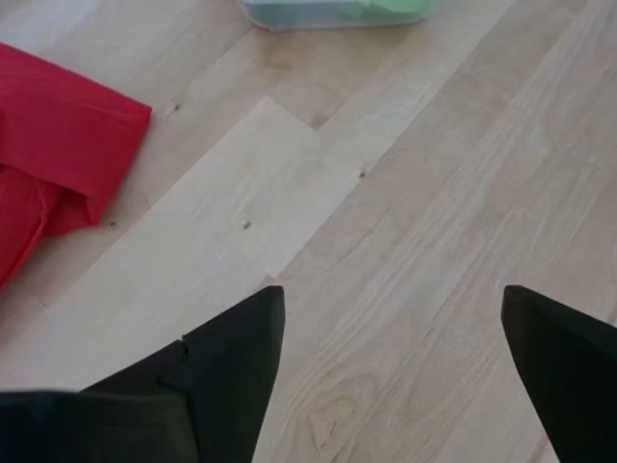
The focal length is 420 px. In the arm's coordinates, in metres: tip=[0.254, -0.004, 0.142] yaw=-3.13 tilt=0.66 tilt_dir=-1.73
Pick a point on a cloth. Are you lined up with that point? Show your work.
Cloth: pixel (10, 167)
Going straight down, the gripper lands at: (345, 340)
Offset right in the picture ≈ -0.191 m
Offset up in the picture ≈ 0.090 m
Picture right, in the arm's axes = (cos(yaw), sin(yaw)) = (cos(-3.13), sin(-3.13)) = (-1.000, -0.012)
Picture up, in the arm's axes = (-sin(yaw), cos(yaw)) = (0.012, -1.000)
Move = offset right × picture right + offset up × picture up = -0.191 × (-1.000, -0.012) + 0.090 × (0.012, -1.000) = (0.192, -0.088) m
New position = tip + move = (0.254, -0.004) + (0.192, -0.088) = (0.446, -0.092) m
Length of the move = √(0.192² + (-0.088)²) = 0.211 m
Lined up (within 0.02 m)? 0.211 ≥ 0.02, so no
